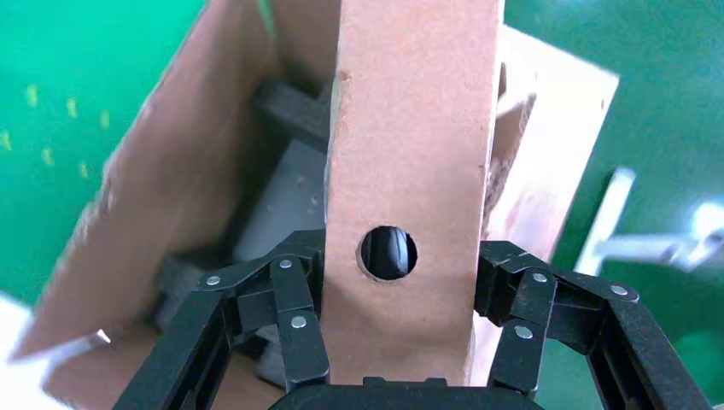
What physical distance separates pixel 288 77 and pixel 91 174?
0.284 meters

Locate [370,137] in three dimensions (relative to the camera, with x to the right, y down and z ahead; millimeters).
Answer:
(2, -22, 117)

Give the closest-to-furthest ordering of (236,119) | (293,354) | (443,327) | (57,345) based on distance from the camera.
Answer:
1. (293,354)
2. (443,327)
3. (57,345)
4. (236,119)

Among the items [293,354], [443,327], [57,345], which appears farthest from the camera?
[57,345]

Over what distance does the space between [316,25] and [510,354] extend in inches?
16.09

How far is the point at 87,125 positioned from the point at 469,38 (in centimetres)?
53.7

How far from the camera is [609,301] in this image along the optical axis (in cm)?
9.9

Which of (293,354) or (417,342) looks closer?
(293,354)

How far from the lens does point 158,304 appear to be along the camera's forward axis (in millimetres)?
443

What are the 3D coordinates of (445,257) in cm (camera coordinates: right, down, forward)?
(2.6, 1.5, 11.8)

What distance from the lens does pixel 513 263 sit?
120 mm

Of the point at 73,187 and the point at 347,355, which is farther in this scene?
the point at 73,187

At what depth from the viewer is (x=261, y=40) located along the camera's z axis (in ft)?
1.363

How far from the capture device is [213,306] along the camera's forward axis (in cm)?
9.6

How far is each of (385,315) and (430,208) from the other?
0.123 ft

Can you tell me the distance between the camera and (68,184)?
0.476 m

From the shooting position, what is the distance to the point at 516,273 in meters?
0.114

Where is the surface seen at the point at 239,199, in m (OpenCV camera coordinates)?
(-0.178, -0.014, 0.531)

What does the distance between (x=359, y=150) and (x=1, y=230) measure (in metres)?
0.584

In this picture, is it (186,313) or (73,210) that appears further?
(73,210)

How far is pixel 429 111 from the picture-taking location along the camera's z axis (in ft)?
0.377

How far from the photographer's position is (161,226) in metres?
0.390

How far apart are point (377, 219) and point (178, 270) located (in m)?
0.389
